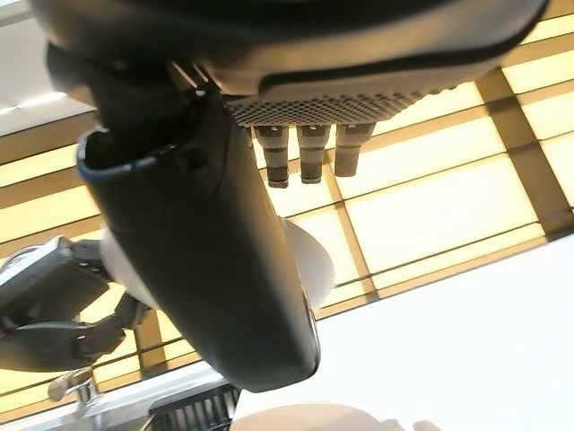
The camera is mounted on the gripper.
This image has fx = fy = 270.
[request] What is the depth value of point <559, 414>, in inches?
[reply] 8.8 in
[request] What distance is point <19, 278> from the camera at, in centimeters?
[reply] 22.6 cm
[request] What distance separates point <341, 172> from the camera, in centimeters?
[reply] 16.3 cm
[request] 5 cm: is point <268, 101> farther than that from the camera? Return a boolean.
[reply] True
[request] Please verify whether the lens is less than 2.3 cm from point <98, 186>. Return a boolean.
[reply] False
